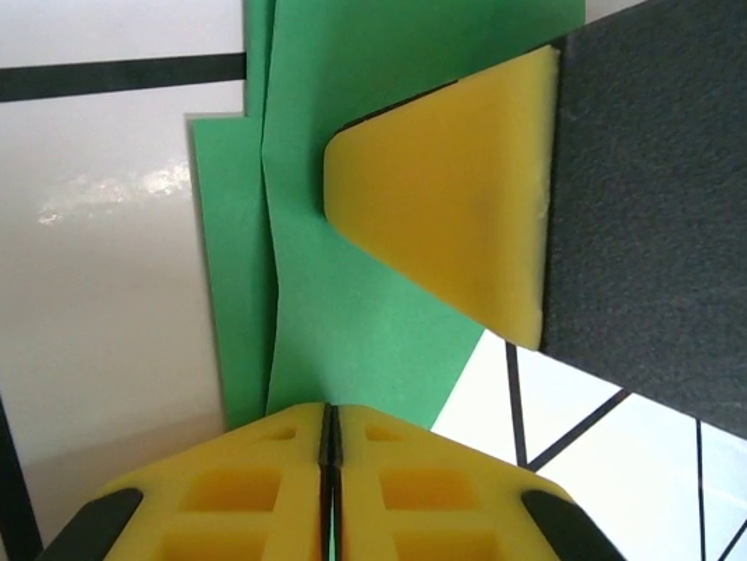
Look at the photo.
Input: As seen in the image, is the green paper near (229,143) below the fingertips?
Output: no
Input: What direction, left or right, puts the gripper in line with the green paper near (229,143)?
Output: left
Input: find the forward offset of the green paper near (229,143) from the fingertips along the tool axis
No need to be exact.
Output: ~11 mm
